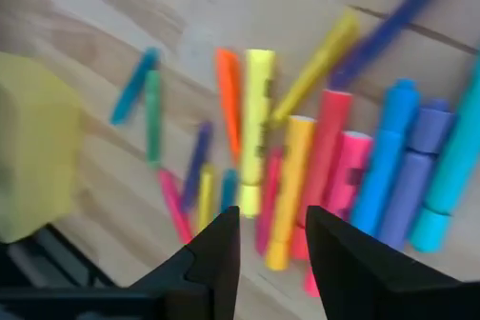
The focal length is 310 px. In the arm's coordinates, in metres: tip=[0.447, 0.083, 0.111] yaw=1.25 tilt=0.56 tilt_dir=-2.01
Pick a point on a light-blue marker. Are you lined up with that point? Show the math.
Light-blue marker: pixel (400, 109)
Where the gripper would land: (353, 160)
Gap right in the image ~ 0.022 m
Gap up in the image ~ 0.032 m
Image right, in the arm's axes = (cos(yaw), sin(yaw)) = (cos(1.25), sin(1.25)) = (0.315, 0.949)
Image up, in the arm's axes = (-sin(yaw), cos(yaw)) = (-0.949, 0.315)
Move = gap right * image right + gap up * image up = 0.022 * (0.315, 0.949) + 0.032 * (-0.949, 0.315) = (-0.023, 0.031) m
New position = tip + move = (0.447, 0.083) + (-0.023, 0.031) = (0.424, 0.114) m
Distance to move = sqrt((-0.023)**2 + 0.031**2) = 0.039 m
Lined up (within 0.02 m)? 0.039 >= 0.02, so no
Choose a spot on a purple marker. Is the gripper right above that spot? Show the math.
Purple marker: pixel (432, 127)
Where the gripper would land: (353, 160)
Gap right in the image ~ 0.040 m
Gap up in the image ~ 0.024 m
Image right, in the arm's axes = (cos(yaw), sin(yaw)) = (cos(1.25), sin(1.25)) = (0.315, 0.949)
Image up, in the arm's axes = (-sin(yaw), cos(yaw)) = (-0.949, 0.315)
Move = gap right * image right + gap up * image up = 0.040 * (0.315, 0.949) + 0.024 * (-0.949, 0.315) = (-0.010, 0.046) m
New position = tip + move = (0.447, 0.083) + (-0.010, 0.046) = (0.437, 0.129) m
Distance to move = sqrt((-0.010)**2 + 0.046**2) = 0.047 m
Lined up (within 0.02 m)? 0.047 >= 0.02, so no
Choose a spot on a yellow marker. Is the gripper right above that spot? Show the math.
Yellow marker: pixel (299, 136)
Where the gripper would land: (353, 160)
Gap right in the image ~ -0.034 m
Gap up in the image ~ 0.012 m
Image right, in the arm's axes = (cos(yaw), sin(yaw)) = (cos(1.25), sin(1.25)) = (0.315, 0.949)
Image up, in the arm's axes = (-sin(yaw), cos(yaw)) = (-0.949, 0.315)
Move = gap right * image right + gap up * image up = -0.034 * (0.315, 0.949) + 0.012 * (-0.949, 0.315) = (-0.022, -0.028) m
New position = tip + move = (0.447, 0.083) + (-0.022, -0.028) = (0.425, 0.055) m
Distance to move = sqrt((-0.022)**2 + (-0.028)**2) = 0.036 m
Lined up (within 0.02 m)? 0.036 >= 0.02, so no
